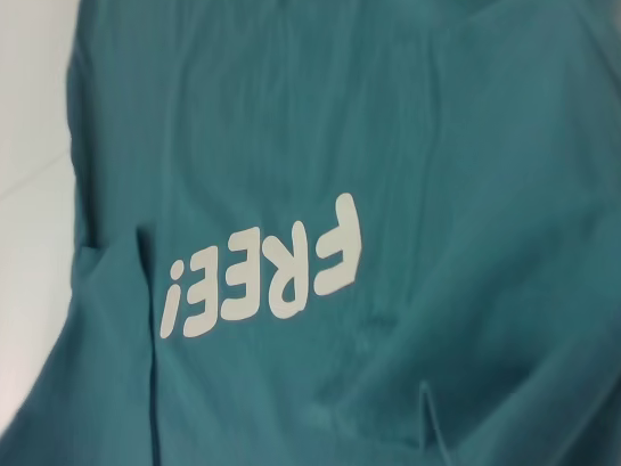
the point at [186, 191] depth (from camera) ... 0.460 m
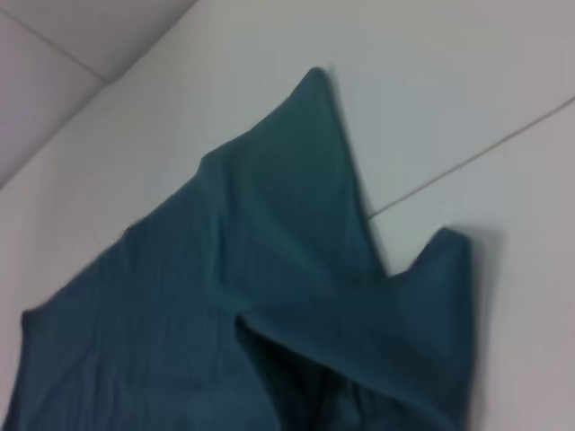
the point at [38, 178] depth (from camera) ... 1.019 m
